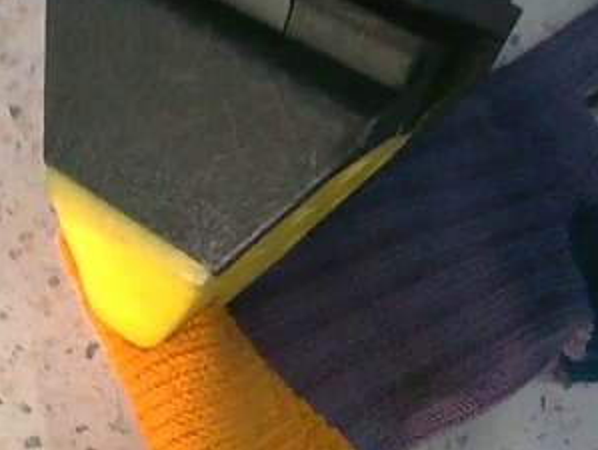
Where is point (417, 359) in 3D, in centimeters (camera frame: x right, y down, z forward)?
(2.7, 3.2, 18.7)

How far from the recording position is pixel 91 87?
0.396 ft

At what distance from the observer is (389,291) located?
18.9 cm

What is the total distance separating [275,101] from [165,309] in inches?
1.65

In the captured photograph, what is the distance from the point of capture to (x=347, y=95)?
11.0 centimetres

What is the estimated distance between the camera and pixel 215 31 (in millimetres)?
113

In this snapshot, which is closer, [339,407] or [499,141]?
[339,407]

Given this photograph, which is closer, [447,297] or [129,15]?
[129,15]

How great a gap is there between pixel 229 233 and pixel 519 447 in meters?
0.13

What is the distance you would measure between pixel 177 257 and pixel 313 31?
1.55 inches

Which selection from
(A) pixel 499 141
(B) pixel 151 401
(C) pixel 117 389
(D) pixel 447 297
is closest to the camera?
(B) pixel 151 401

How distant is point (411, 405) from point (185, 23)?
4.22 inches

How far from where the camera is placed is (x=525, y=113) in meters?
0.23

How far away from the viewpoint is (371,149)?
0.12m

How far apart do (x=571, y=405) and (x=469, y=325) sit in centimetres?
4.8

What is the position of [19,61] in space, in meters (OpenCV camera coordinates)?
(-0.064, -0.038, 0.176)

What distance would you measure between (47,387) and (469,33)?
0.11 m

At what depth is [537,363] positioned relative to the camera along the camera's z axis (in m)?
0.20

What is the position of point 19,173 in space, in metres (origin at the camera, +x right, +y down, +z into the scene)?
(-0.062, -0.012, 0.169)

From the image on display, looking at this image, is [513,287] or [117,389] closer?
[117,389]

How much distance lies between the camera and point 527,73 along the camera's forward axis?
23.6 centimetres

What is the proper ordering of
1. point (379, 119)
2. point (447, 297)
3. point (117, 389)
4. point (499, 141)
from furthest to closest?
point (499, 141)
point (447, 297)
point (117, 389)
point (379, 119)

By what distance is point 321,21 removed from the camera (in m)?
0.11
